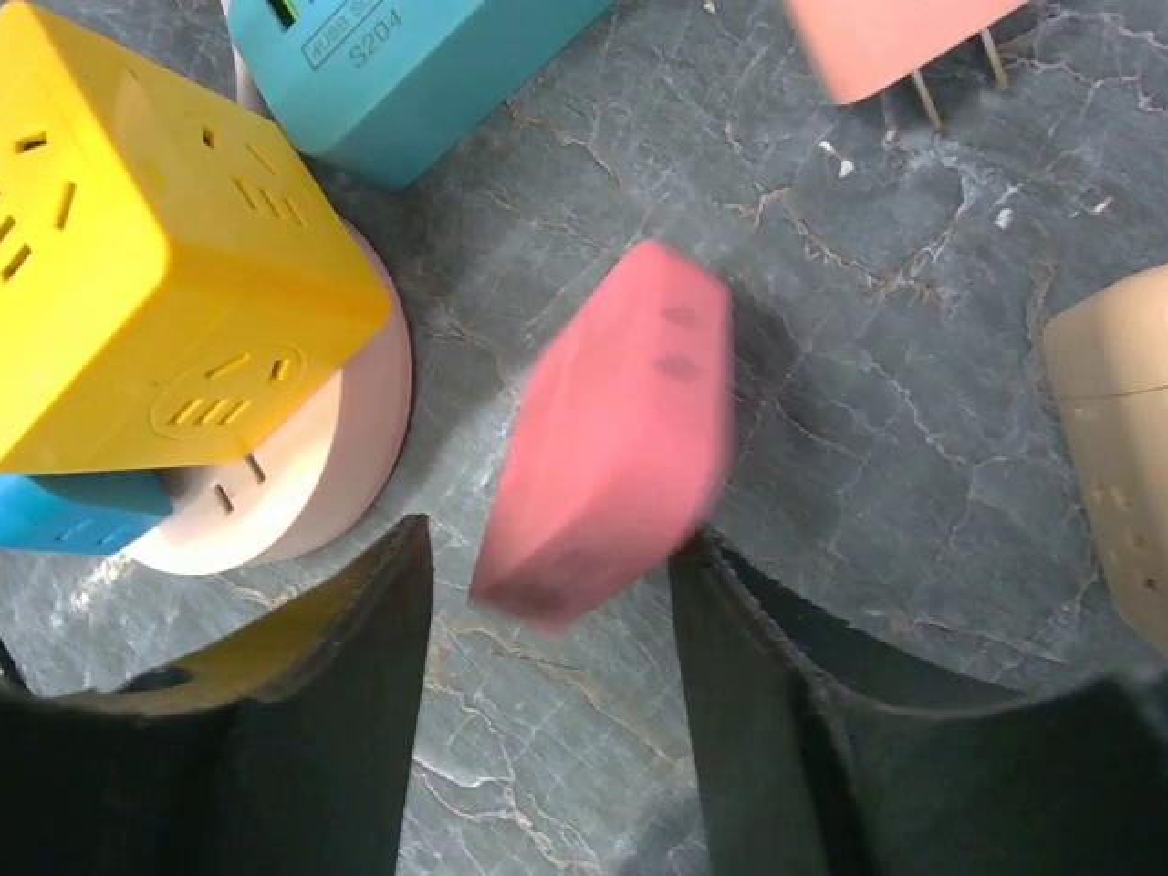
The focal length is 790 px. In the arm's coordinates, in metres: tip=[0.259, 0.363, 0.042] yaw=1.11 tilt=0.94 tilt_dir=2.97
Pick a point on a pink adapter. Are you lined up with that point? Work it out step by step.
Pink adapter: pixel (619, 437)
Spot straight below the gripper: (551, 529)
Offset right in the image ~ 0.023 m
Offset up in the image ~ 0.017 m
Image right, in the arm's axes = (cos(yaw), sin(yaw)) = (cos(1.11), sin(1.11)) = (0.445, 0.896)
Image up, in the arm's axes = (-sin(yaw), cos(yaw)) = (-0.896, 0.445)
Move = offset right * image right + offset up * image up = 0.023 * (0.445, 0.896) + 0.017 * (-0.896, 0.445) = (-0.005, 0.028) m
Target = tip + move = (0.259, 0.363) + (-0.005, 0.028) = (0.254, 0.391) m
Distance to move = sqrt((-0.005)**2 + 0.028**2) = 0.028 m
Lined up (within 0.02 m)? 0.028 >= 0.02, so no
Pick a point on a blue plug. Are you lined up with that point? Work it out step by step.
Blue plug: pixel (66, 511)
Spot straight below the gripper: (551, 529)
Offset right in the image ~ -0.089 m
Offset up in the image ~ 0.002 m
Image right, in the arm's axes = (cos(yaw), sin(yaw)) = (cos(1.11), sin(1.11)) = (0.445, 0.896)
Image up, in the arm's axes = (-sin(yaw), cos(yaw)) = (-0.896, 0.445)
Move = offset right * image right + offset up * image up = -0.089 * (0.445, 0.896) + 0.002 * (-0.896, 0.445) = (-0.041, -0.079) m
Target = tip + move = (0.259, 0.363) + (-0.041, -0.079) = (0.218, 0.284) m
Distance to move = sqrt((-0.041)**2 + (-0.079)**2) = 0.089 m
Lined up (within 0.02 m)? 0.089 >= 0.02, so no
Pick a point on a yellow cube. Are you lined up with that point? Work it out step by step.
Yellow cube: pixel (126, 278)
Spot straight below the gripper: (551, 529)
Offset right in the image ~ -0.047 m
Offset up in the image ~ 0.041 m
Image right, in the arm's axes = (cos(yaw), sin(yaw)) = (cos(1.11), sin(1.11)) = (0.445, 0.896)
Image up, in the arm's axes = (-sin(yaw), cos(yaw)) = (-0.896, 0.445)
Move = offset right * image right + offset up * image up = -0.047 * (0.445, 0.896) + 0.041 * (-0.896, 0.445) = (-0.058, -0.024) m
Target = tip + move = (0.259, 0.363) + (-0.058, -0.024) = (0.201, 0.339) m
Distance to move = sqrt((-0.058)**2 + (-0.024)**2) = 0.063 m
Lined up (within 0.02 m)? 0.063 >= 0.02, so no
